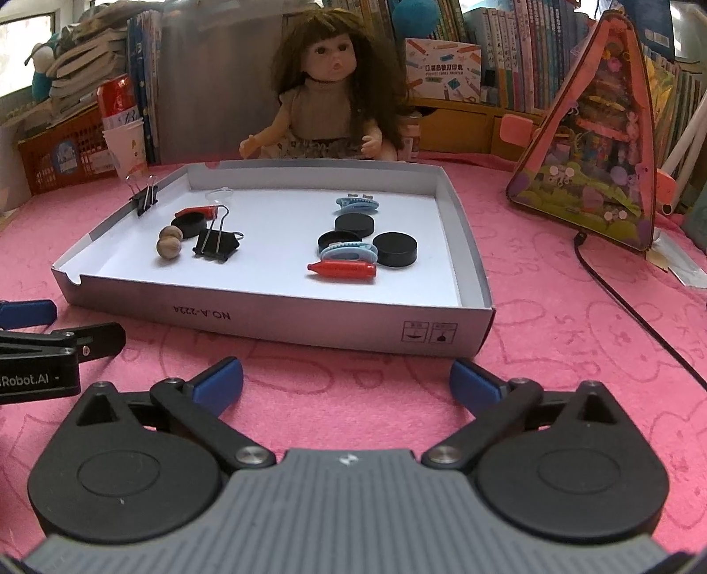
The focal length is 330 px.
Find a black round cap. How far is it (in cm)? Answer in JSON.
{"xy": [192, 222], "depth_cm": 26.9}
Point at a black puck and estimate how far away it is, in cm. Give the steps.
Pixel: (396, 247)
Endpoints: (378, 249), (416, 249)
Size in pixels = 416 - 378 = 38 px
Real size ~ 2.8 cm
Distance from the camera = focal length * real size / size in pixels = 330 * 2.8 / 38 = 24.3 cm
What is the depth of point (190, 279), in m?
0.22
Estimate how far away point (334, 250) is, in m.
0.22
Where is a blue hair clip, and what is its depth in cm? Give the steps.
Pixel: (352, 250)
Endpoints: (322, 250), (377, 253)
Size in pixels = sqrt((377 - 322)**2 + (253 - 250)**2) = 55 px
Real size ~ 3.8 cm
Distance from the camera = focal length * real size / size in pixels = 330 * 3.8 / 55 = 22.8 cm
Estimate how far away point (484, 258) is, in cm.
24.6
